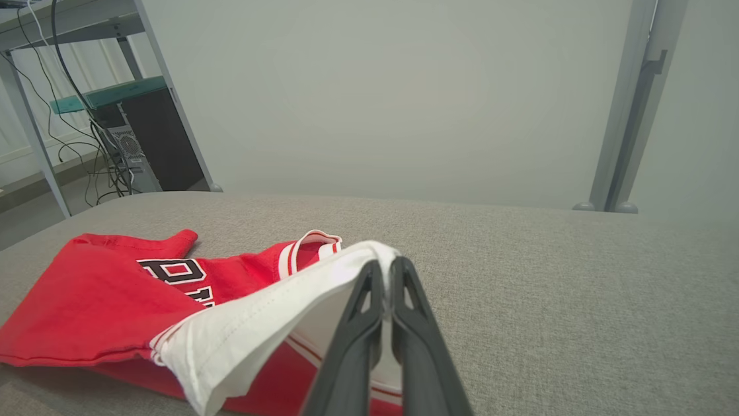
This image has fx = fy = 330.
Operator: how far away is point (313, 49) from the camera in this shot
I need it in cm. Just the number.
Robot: 63.3
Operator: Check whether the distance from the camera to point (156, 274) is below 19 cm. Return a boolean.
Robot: false
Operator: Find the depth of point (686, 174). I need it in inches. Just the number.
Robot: 21.1
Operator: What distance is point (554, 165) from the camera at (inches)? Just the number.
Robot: 23.6
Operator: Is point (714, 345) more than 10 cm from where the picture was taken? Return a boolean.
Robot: true
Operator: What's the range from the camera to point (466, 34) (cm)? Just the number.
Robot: 54.6
